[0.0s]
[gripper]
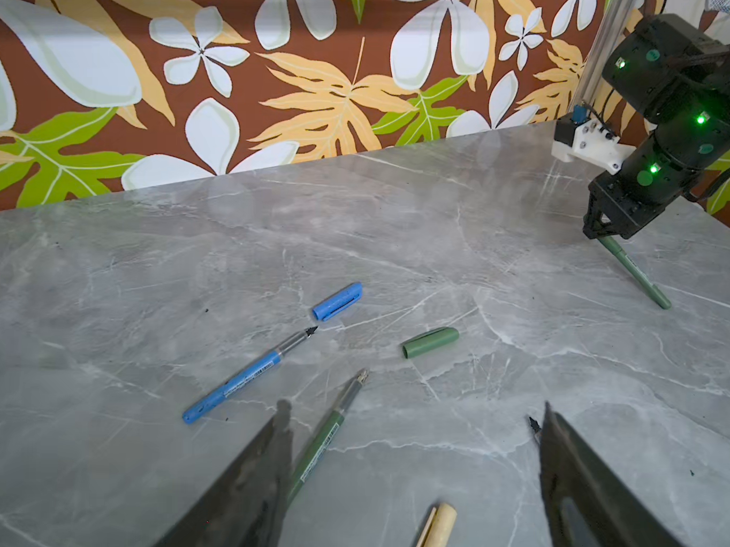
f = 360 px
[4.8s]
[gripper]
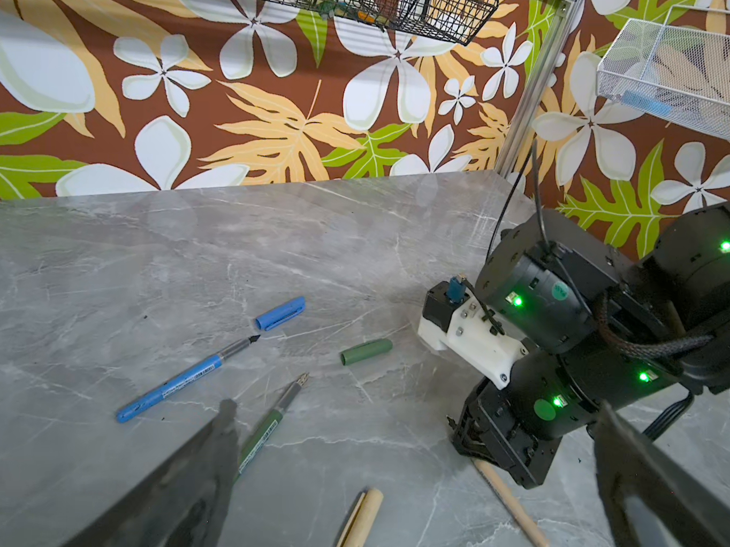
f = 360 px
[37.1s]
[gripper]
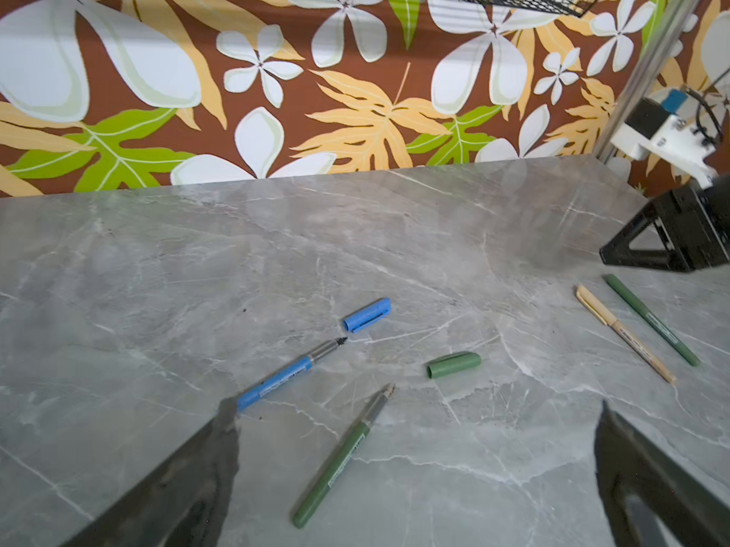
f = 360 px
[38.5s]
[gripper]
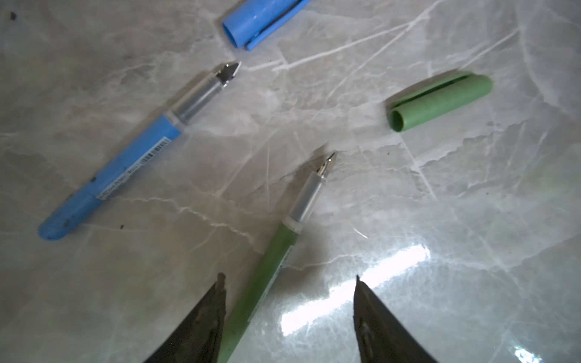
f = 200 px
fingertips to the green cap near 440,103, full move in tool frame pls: 83 mm to the right, 72 mm up, 55 mm forward
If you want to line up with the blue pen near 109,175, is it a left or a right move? left
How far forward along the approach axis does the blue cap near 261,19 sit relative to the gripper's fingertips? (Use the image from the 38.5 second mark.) 63 mm
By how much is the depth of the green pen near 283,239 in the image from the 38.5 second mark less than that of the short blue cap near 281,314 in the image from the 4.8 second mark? 291 mm
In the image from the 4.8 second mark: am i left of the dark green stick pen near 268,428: no
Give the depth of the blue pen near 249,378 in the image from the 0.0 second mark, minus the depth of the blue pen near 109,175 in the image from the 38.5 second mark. 213 mm
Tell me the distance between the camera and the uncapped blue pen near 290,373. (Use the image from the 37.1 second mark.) 330 mm
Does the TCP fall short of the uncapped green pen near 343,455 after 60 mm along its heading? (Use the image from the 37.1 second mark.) yes
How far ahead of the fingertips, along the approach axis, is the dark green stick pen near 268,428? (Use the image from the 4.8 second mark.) 139 mm
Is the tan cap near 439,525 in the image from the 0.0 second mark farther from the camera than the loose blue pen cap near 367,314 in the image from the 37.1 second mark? no
